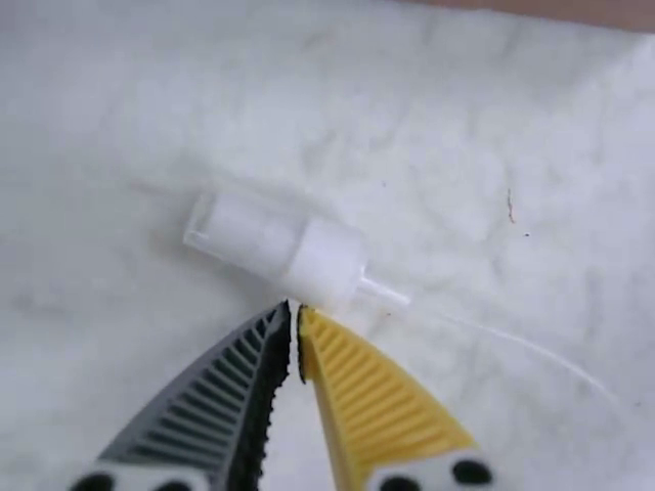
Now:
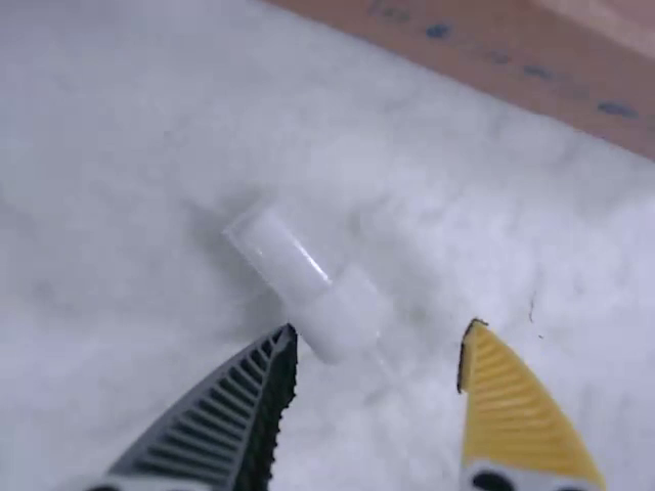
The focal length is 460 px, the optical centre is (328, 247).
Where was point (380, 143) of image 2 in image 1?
[314, 82]
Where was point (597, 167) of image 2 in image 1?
[543, 51]
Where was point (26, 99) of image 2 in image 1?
out of view
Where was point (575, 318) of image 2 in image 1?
[559, 209]
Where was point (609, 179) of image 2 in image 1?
[560, 60]
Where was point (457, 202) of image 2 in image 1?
[407, 121]
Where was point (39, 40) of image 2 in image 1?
out of view
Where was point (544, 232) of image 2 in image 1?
[505, 130]
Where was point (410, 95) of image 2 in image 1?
[332, 26]
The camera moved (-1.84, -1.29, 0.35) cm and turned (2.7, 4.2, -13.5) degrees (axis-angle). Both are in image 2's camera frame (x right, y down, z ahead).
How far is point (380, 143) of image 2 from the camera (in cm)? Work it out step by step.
Same point in image 1: (314, 82)
Lens distortion: small
Without the rotation = (314, 82) rotated by (-2.7, -4.2, 13.5) degrees = (317, 103)
Shift in x = 317 - 380 = -63 px
Pixels from centre = 317 - 328 = -11 px
Depth = (focal length * move right - pixels from centre * move ahead) / shift = (460 * (-1.84) - (-11) * 0.35) / (-63) = (-846.4 - (-3.85)) / (-63) = -842.55 / (-63) = 13.4 cm
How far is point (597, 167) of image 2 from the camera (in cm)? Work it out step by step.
Same point in image 1: (543, 51)
Lens distortion: small
Without the rotation = (543, 51) rotated by (-2.7, -4.2, 13.5) degrees = (535, 131)
Shift in x = 535 - 597 = -62 px
Pixels from centre = 535 - 328 = 207 px
Depth = (focal length * move right - pixels from centre * move ahead) / shift = (460 * (-1.84) - 207 * 0.35) / (-62) = (-846.4 - 72.45) / (-62) = -918.85 / (-62) = 14.8 cm
